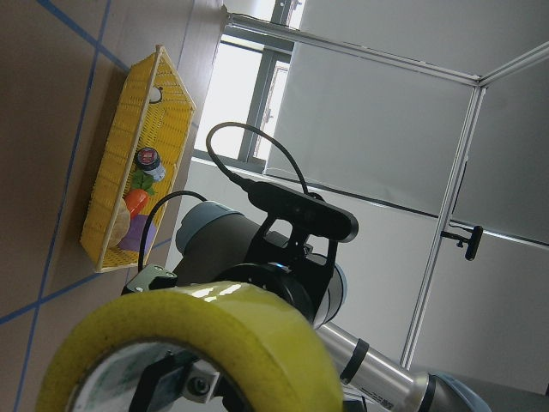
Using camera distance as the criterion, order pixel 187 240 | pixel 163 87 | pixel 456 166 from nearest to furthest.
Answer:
pixel 187 240 → pixel 163 87 → pixel 456 166

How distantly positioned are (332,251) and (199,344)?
0.18 meters

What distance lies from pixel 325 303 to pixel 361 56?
1.23m

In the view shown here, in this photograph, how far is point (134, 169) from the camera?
84.6 centimetres

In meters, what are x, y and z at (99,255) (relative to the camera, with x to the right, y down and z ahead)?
(-0.285, 0.078, 0.647)

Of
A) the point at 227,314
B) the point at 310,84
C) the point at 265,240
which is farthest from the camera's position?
the point at 310,84

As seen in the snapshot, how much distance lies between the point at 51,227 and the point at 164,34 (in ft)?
1.53

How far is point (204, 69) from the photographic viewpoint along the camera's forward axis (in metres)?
1.23

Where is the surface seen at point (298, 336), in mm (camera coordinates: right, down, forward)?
(9, 50, 155)

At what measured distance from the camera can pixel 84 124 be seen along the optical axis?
0.60 m

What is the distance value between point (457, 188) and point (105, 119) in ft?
3.72

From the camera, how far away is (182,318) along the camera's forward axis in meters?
0.14

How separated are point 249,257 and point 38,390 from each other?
1.945ft

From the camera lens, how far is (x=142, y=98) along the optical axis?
26.08 inches

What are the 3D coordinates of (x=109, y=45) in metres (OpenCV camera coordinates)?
(-0.256, -0.251, 0.618)

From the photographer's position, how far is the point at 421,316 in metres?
1.37

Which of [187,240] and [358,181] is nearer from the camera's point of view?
[187,240]

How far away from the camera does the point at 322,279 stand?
0.31m

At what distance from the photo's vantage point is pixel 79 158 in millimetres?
616

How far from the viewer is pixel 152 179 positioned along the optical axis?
0.87m

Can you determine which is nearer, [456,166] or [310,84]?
[456,166]

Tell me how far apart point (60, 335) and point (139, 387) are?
2.207 ft

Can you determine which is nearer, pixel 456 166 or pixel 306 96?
pixel 456 166
